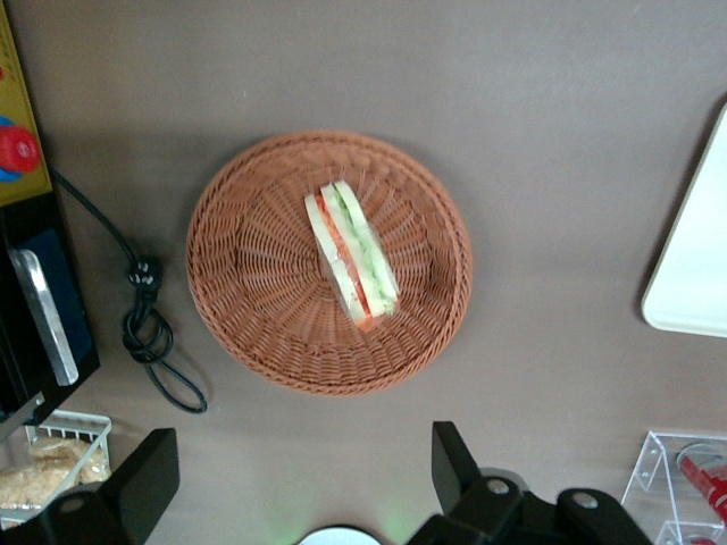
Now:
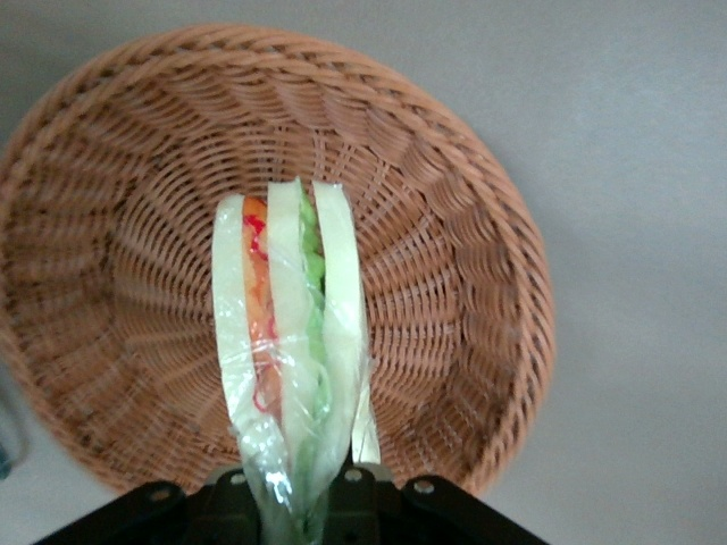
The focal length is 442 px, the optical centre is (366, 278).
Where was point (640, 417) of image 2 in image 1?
[545, 264]
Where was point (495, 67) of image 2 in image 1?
[402, 108]
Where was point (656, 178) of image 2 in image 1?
[500, 136]
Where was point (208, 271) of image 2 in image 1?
[290, 253]
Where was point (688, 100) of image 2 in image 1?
[500, 95]
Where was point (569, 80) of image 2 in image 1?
[439, 103]
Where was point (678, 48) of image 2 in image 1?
[485, 74]
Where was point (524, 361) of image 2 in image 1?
[455, 245]
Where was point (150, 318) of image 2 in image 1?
[266, 288]
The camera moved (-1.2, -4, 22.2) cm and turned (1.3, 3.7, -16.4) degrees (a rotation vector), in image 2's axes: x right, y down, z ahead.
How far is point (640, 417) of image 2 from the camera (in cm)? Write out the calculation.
Match in image 1: (545, 264)
Lens distortion: small
Without the rotation = (545, 264) rotated by (-1.3, -3.7, 16.4) degrees = (508, 320)
Disparity in x = 508 - 640 = -132 px
Pixels from centre = 508 - 366 = 142 px
Depth = (focal length * move right - pixels from centre * move ahead) / disparity = (442 * (-1.2) - 142 * 22.2) / (-132) = (-530.4 - 3152.4) / (-132) = -3682.8 / (-132) = 27.9 cm
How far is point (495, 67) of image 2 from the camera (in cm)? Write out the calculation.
Match in image 1: (402, 108)
Lens distortion: small
Without the rotation = (402, 108) rotated by (-1.3, -3.7, 16.4) degrees = (418, 133)
Disparity in x = 418 - 495 = -77 px
Pixels from centre = 418 - 366 = 52 px
Depth = (focal length * move right - pixels from centre * move ahead) / disparity = (442 * (-1.2) - 52 * 22.2) / (-77) = (-530.4 - 1154.4) / (-77) = -1684.8 / (-77) = 21.9 cm
